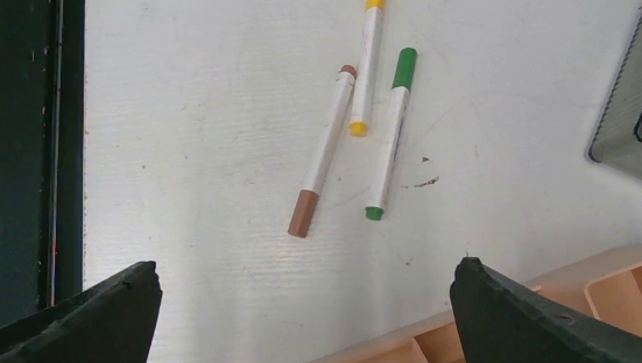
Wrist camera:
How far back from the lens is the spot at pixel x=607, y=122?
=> 343 mm
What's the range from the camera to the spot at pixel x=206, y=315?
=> 319 mm
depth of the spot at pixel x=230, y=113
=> 351 mm
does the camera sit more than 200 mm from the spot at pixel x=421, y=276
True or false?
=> true
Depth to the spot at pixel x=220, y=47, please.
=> 361 mm
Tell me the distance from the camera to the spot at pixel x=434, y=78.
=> 363 mm
